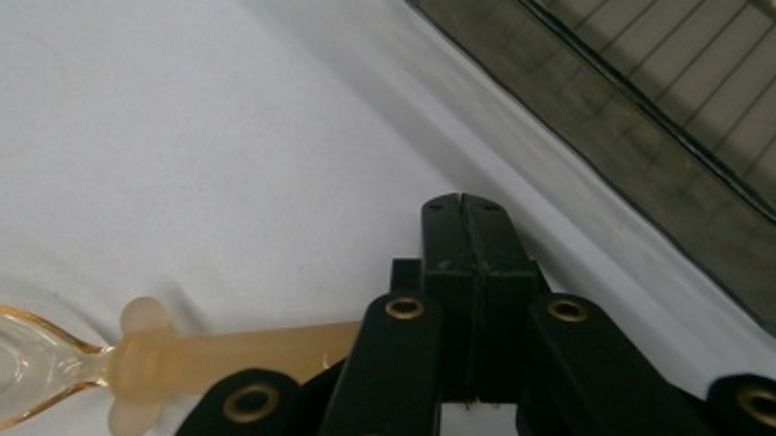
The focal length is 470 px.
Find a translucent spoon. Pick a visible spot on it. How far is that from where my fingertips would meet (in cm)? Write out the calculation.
Where the fingertips would meet: at (448, 225), depth ≈ 11.2 cm
Translucent spoon: at (24, 365), depth ≈ 9.9 cm
Ahead = object depth - fingertip depth = 9.9 - 11.2 = -1.3 cm
Right of the fingertips ≈ -9.1 cm
Down from the fingertips ≈ 2.9 cm
Total distance = √(ahead² + right² + down²) = √((-1.3)² + (-9.1)² + 2.9²) = 9.6 cm
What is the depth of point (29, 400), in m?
0.097
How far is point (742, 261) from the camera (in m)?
0.104
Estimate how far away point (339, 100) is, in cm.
12.5
